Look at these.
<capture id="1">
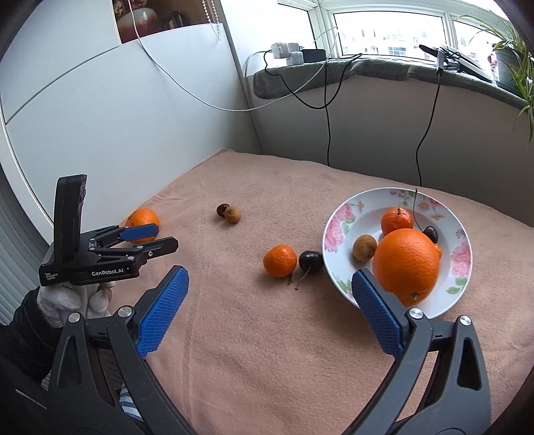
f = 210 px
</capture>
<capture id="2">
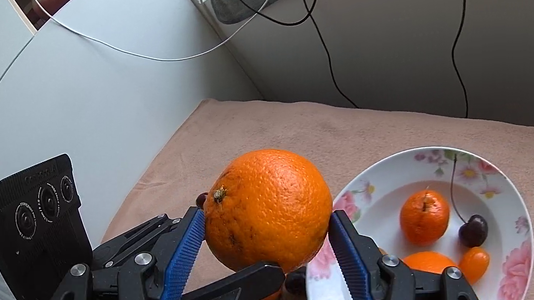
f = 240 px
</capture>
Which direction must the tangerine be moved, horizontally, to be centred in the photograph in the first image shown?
Left

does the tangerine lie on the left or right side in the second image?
Right

